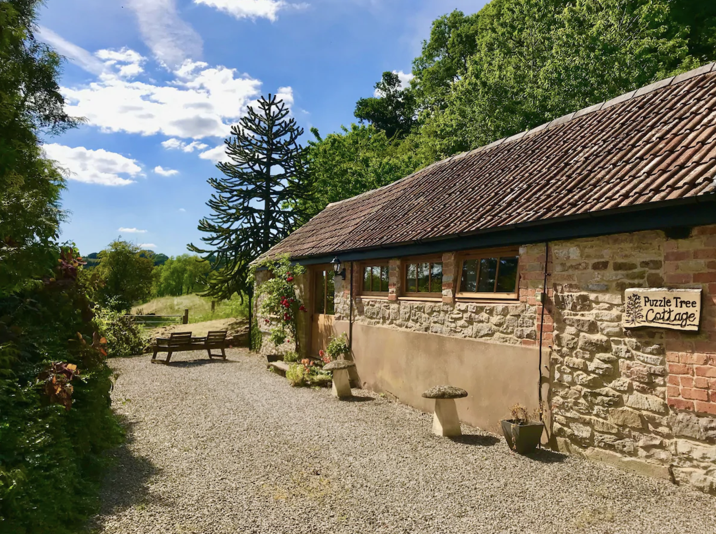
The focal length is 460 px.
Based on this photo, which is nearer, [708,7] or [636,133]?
[636,133]

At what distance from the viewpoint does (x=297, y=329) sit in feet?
41.9

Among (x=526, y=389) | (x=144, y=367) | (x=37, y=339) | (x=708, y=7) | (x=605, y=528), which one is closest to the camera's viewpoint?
(x=605, y=528)

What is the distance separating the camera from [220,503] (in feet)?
14.6

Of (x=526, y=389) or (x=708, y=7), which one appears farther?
(x=708, y=7)

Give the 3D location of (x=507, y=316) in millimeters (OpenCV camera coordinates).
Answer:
(2102, 695, 6410)

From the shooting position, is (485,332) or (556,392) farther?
(485,332)

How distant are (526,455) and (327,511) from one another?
8.92ft

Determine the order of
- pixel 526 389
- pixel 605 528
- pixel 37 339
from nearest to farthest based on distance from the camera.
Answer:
pixel 605 528, pixel 37 339, pixel 526 389

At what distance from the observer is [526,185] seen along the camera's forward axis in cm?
727

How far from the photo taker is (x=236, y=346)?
1772cm

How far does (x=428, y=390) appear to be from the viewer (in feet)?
21.4

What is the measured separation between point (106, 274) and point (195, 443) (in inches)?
883

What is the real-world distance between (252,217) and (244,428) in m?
13.5

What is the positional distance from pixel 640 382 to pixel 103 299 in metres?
24.2

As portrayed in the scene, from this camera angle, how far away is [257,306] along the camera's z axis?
1605 centimetres

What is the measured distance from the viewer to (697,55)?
17.0m

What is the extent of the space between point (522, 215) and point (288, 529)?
4.63 meters

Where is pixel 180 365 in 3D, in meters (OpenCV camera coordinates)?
(-5.13, 2.84, 13.20)

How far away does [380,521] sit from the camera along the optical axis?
4133 mm

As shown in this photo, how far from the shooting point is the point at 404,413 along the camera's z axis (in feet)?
25.8

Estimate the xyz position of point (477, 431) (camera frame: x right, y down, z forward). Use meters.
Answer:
(1.77, 2.44, 6.78)

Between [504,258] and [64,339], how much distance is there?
19.1 feet
